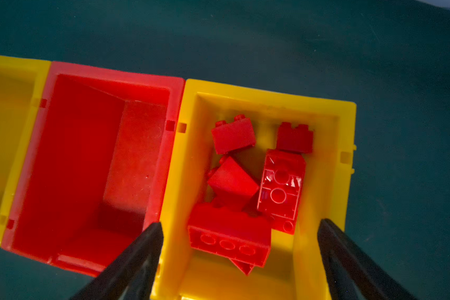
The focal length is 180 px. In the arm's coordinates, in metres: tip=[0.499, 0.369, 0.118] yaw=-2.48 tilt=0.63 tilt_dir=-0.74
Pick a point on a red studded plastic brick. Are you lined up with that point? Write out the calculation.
Red studded plastic brick: at (226, 233)
Spot straight below the gripper: (239, 207)
Error right in the picture ~ -0.009 m
Error up in the picture ~ -0.013 m
Picture right, in the arm's axes = (cos(yaw), sin(yaw)) = (cos(-2.48), sin(-2.48)) = (-0.789, -0.614)
Picture up, in the arm's axes = (-sin(yaw), cos(yaw)) = (0.614, -0.789)
Move = error right * picture right + error up * picture up = -0.009 * (-0.789, -0.614) + (-0.013) * (0.614, -0.789) = (-0.001, 0.016) m
New position = tip + move = (0.499, 0.369) + (-0.001, 0.016) = (0.498, 0.385) m
Length of the move = sqrt((-0.001)**2 + 0.016**2) = 0.016 m
Lined up (within 0.02 m)? 0.016 < 0.02, so yes
